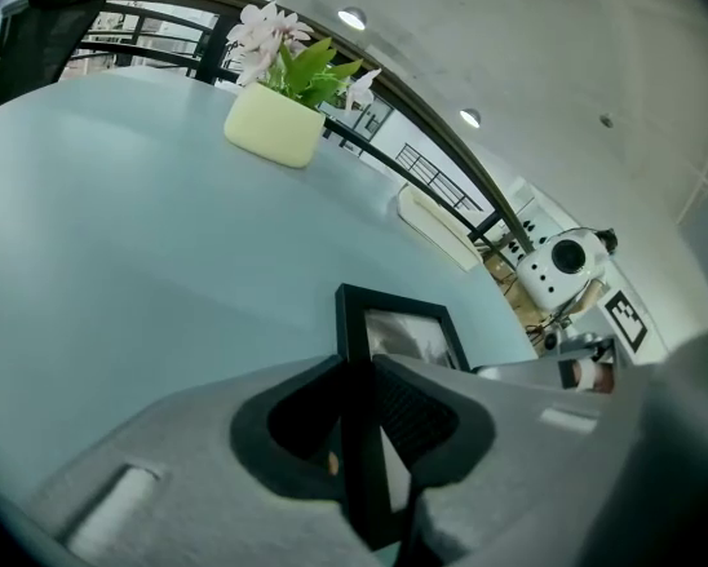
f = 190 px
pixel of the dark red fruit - Dark red fruit not found
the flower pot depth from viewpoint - 176 mm
